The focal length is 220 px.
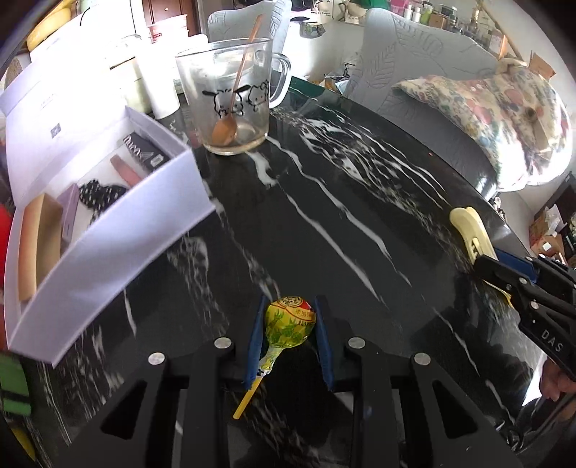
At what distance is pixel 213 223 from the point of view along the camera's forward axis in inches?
6.31

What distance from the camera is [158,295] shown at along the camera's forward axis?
0.131 meters

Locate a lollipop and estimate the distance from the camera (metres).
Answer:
[289,322], 0.105 metres

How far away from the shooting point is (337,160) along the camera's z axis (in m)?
0.199

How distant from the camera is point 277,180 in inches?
7.21

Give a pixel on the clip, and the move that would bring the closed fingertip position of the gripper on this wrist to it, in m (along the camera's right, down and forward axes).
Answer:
(469,230), offset (0.158, -0.046, 0.011)

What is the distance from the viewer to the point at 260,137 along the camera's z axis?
7.98 inches

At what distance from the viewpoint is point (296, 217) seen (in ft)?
0.534

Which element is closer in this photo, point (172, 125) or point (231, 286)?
point (231, 286)

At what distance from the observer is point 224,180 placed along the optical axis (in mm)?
184

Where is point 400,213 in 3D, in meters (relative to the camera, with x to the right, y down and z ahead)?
(0.095, -0.026, 0.167)

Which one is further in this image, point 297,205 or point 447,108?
point 447,108

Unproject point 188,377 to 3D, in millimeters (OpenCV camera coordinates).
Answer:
(-36, 49, 64)

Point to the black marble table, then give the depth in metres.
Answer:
(324, 216), 0.164 metres

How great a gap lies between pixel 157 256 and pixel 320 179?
0.481 ft

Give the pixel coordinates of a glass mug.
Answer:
(234, 97)

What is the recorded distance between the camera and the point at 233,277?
13.9 centimetres

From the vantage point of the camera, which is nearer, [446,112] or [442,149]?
[446,112]

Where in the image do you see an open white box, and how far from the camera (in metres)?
[118,230], 0.107 metres

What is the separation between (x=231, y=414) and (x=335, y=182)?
18.8cm

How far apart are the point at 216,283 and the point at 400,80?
500mm

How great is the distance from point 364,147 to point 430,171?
80mm
